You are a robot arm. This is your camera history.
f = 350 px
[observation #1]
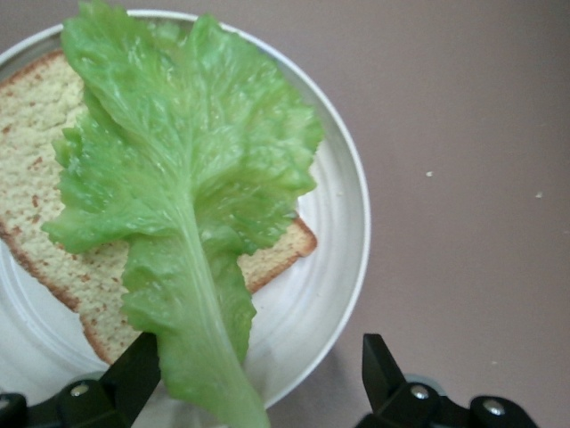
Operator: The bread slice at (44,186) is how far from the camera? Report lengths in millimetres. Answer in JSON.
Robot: {"answer_mm": 149}
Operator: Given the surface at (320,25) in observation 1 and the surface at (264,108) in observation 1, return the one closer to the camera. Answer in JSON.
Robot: {"answer": "surface at (264,108) in observation 1"}
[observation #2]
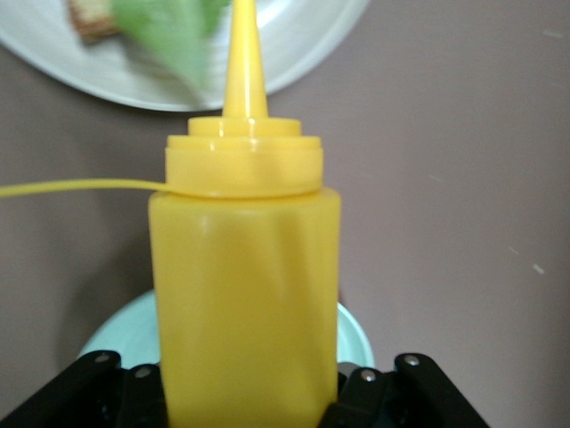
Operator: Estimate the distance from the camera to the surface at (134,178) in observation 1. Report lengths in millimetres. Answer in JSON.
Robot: {"answer_mm": 134}
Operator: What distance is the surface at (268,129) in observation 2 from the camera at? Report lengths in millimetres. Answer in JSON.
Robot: {"answer_mm": 81}
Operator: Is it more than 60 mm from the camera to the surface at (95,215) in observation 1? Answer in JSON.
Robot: {"answer": true}
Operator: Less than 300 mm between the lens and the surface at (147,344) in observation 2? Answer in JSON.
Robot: {"answer": true}
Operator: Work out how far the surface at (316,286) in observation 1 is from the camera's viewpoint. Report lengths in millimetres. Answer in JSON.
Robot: {"answer_mm": 184}
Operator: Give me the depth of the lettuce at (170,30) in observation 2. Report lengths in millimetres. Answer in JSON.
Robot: {"answer_mm": 138}
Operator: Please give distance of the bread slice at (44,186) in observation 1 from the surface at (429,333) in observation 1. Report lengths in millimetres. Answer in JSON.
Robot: {"answer_mm": 221}
